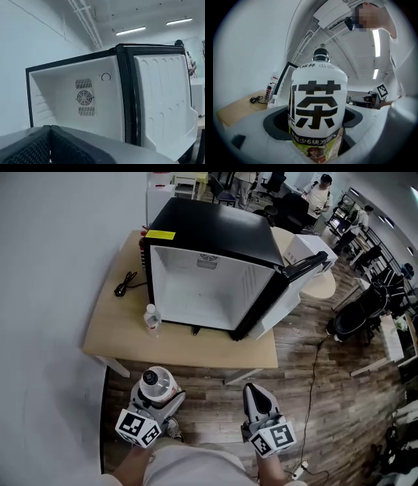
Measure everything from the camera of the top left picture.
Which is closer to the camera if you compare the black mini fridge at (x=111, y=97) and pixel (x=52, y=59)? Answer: the black mini fridge at (x=111, y=97)
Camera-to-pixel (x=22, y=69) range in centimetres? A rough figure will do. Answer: 103cm
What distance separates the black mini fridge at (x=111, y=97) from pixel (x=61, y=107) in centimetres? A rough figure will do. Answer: 29cm
